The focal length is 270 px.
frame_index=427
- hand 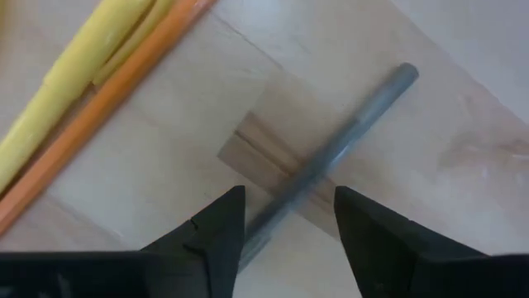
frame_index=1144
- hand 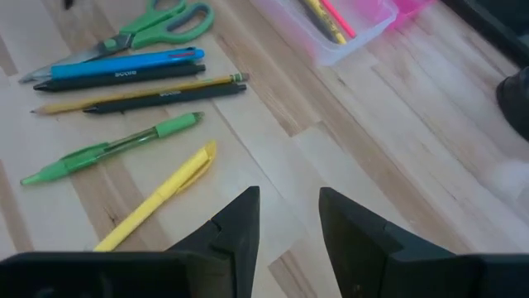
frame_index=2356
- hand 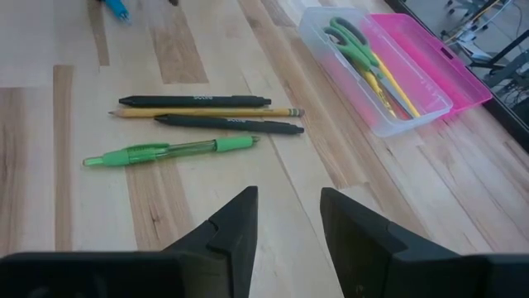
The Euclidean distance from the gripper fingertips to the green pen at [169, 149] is 143mm.
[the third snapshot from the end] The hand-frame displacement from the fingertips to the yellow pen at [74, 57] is 78mm to the left, 54mm up and 4mm forward.
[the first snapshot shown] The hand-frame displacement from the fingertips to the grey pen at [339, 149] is 20mm to the right, 18mm up and 7mm forward.
